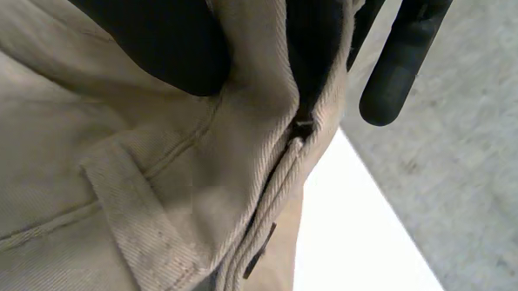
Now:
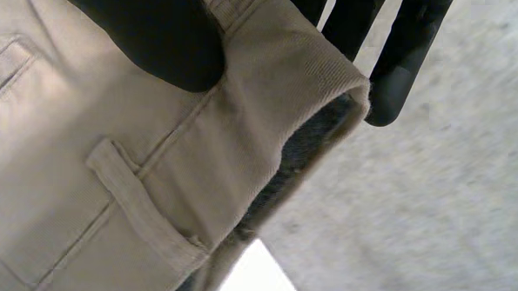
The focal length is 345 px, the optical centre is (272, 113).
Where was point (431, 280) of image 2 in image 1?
out of view
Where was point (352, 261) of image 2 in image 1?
[479, 211]
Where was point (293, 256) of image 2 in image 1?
[409, 199]
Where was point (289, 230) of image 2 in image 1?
[409, 171]
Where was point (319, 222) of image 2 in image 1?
[446, 167]
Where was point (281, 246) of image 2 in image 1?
[396, 187]
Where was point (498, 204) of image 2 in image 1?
out of view
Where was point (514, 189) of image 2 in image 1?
out of view
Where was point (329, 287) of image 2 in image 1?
[447, 234]
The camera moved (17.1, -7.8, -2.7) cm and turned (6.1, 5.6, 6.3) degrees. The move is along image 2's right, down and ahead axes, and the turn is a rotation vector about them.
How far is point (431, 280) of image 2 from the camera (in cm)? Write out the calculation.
In image 1: out of view, so can't triangulate
Depth by eye ≈ 56.9 cm
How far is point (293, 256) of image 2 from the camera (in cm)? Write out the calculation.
In image 1: (409, 199)
Lens distortion: small
Corrected for the turn = (409, 199) rotated by (-6.1, -5.6, -6.3) degrees = (385, 222)
Disparity in x = 385 − 293 = 92 px
Pixels from centre = 385 − 272 = 113 px
Depth = (focal length × move right − pixels from centre × move ahead) / disparity = (345 × 17.1 − 113 × (-2.7)) / 92 = (5899.5 − (-305.1)) / 92 = 6204.6 / 92 = 67.4 cm
